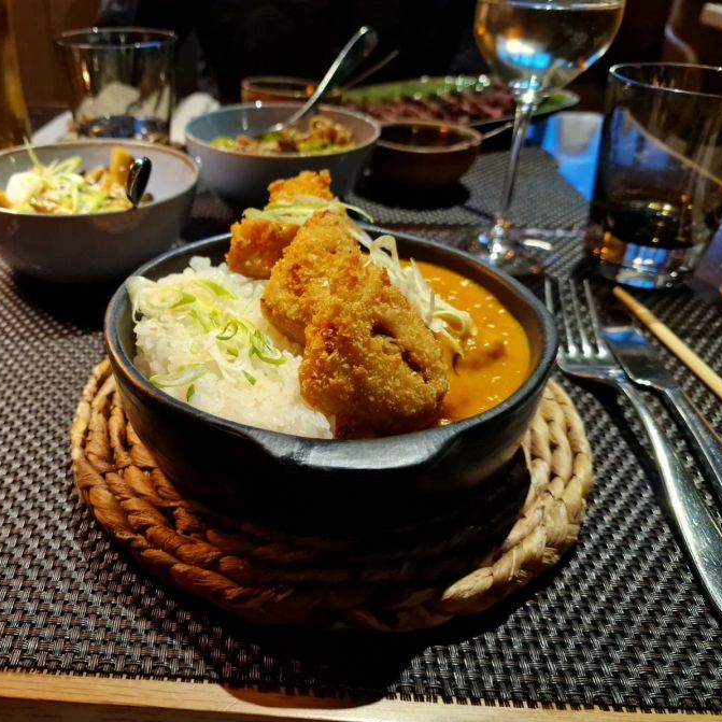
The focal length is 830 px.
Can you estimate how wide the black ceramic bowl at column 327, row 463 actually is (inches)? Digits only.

5.6

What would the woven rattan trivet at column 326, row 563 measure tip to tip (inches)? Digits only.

7.2

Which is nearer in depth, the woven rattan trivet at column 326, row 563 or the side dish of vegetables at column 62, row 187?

woven rattan trivet

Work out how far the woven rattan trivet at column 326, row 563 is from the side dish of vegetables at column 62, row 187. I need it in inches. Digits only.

13.4

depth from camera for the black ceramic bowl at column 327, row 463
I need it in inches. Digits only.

11.1

